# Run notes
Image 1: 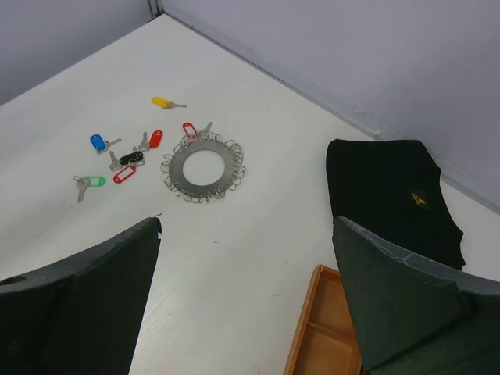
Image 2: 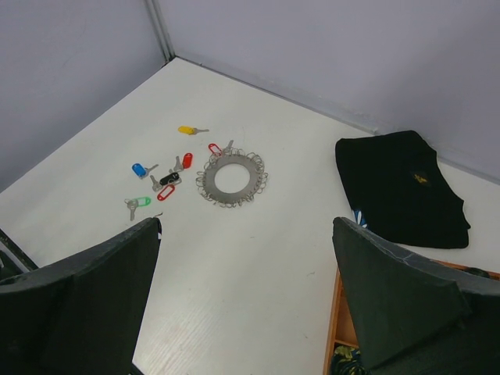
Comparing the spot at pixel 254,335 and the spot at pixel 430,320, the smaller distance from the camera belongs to the spot at pixel 430,320.
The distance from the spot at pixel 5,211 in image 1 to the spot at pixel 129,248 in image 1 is 610 millimetres.
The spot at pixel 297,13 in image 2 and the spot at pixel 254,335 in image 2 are 667 millimetres apart.
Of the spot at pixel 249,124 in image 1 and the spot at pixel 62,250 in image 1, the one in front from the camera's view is the spot at pixel 62,250 in image 1.
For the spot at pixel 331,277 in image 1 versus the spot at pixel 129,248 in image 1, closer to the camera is the spot at pixel 129,248 in image 1.
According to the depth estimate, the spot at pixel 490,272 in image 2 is 497 millimetres from the camera.
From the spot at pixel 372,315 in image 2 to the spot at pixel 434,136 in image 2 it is 713 millimetres.
